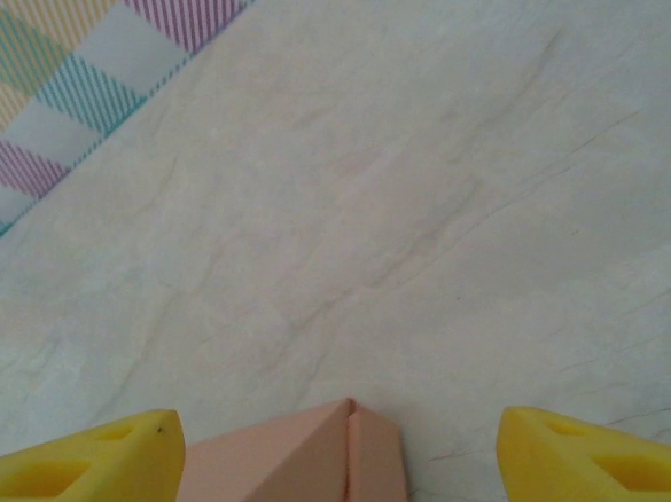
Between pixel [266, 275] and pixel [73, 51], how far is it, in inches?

14.5 in.

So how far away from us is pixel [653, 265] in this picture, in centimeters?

20.3 cm.

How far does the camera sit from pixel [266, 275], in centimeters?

33.8 cm.

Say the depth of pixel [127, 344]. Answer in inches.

16.3 in.

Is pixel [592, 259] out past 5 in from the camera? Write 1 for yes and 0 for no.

1

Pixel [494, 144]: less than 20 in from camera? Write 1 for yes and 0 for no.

1

